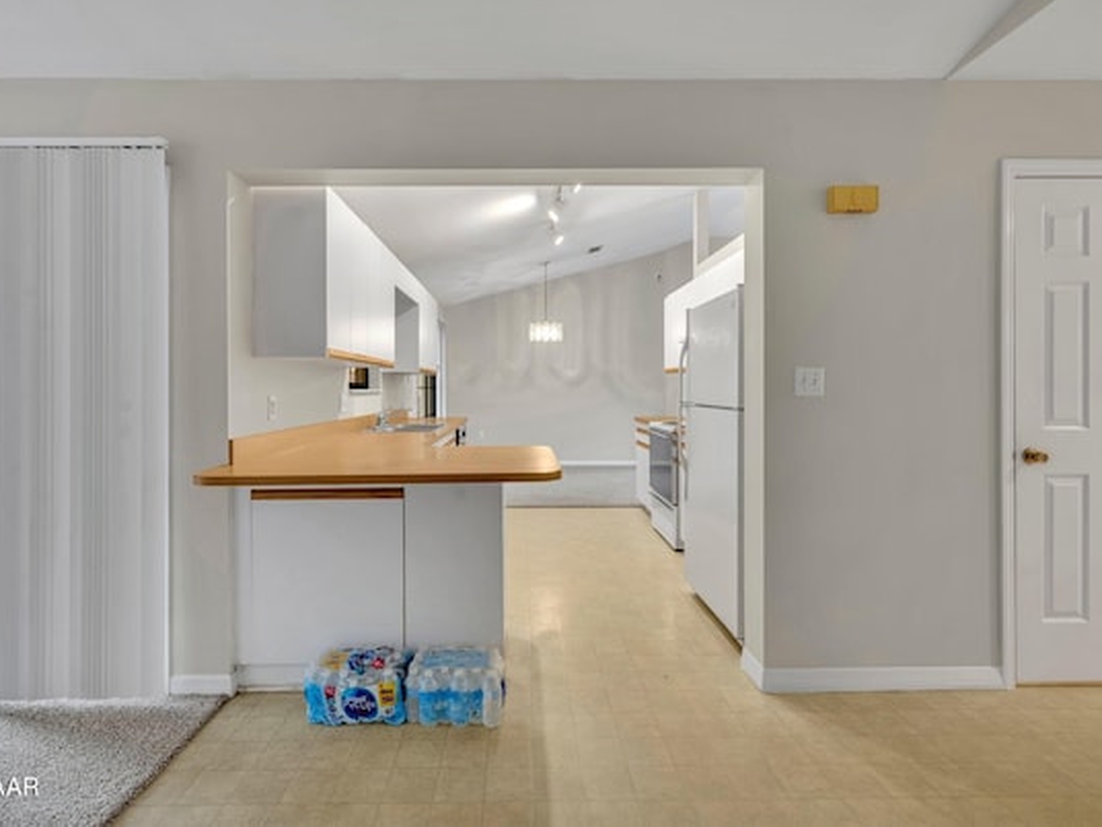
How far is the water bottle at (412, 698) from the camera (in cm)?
238.1
